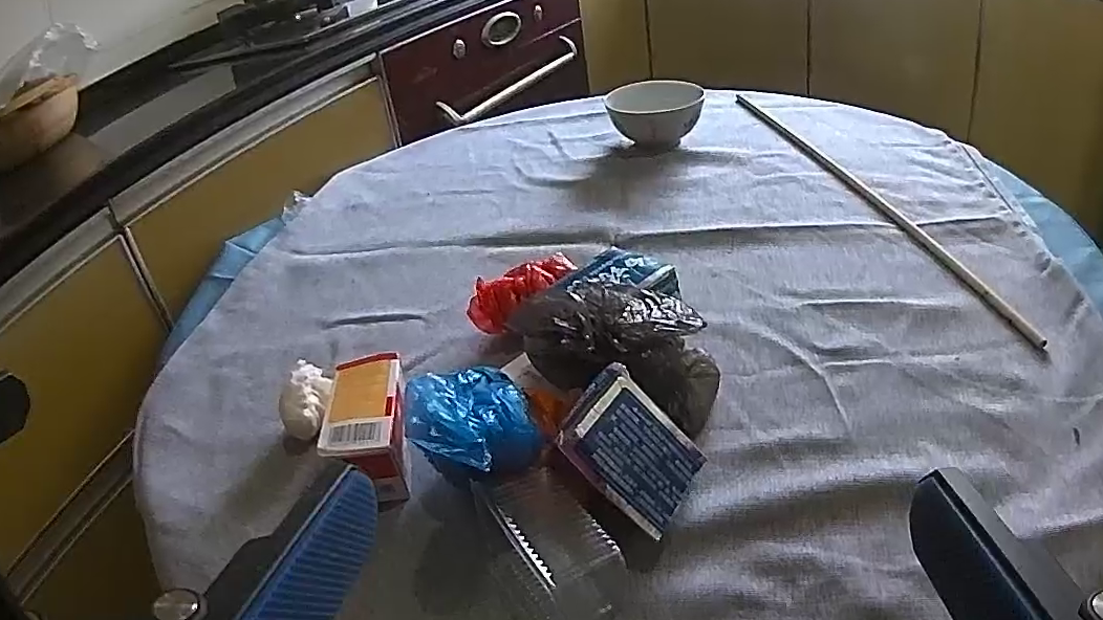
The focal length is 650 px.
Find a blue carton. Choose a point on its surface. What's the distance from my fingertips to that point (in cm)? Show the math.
Where the fingertips would meet: pixel (643, 457), depth ≈ 12.9 cm
Blue carton: pixel (619, 441), depth ≈ 30.3 cm
Ahead = object depth − fingertip depth = 30.3 − 12.9 = 17.4 cm
Right of the fingertips ≈ -1.0 cm
Down from the fingertips ≈ 4.1 cm
Distance = √(ahead² + right² + down²) = √(17.4² + (-1.0)² + 4.1²) = 17.9 cm
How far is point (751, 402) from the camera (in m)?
0.39
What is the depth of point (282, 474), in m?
0.36
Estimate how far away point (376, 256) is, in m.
0.59
